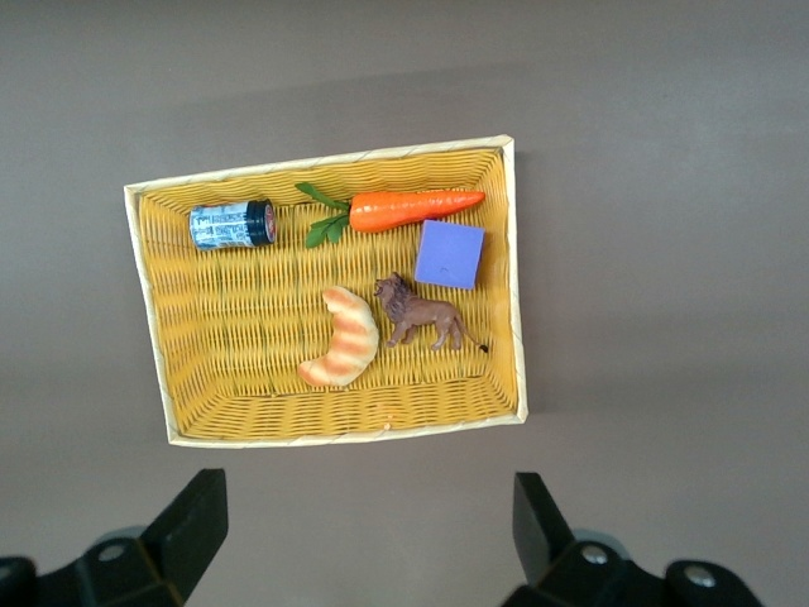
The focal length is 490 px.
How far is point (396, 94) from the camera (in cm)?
52.8
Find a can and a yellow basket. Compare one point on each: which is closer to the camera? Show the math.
Can: pixel (237, 224), depth ≈ 49.7 cm
Yellow basket: pixel (237, 315), depth ≈ 56.4 cm
Comparison: 49.7 < 56.4
Closer: can
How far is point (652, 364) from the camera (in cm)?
55.8
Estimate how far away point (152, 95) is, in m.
0.538
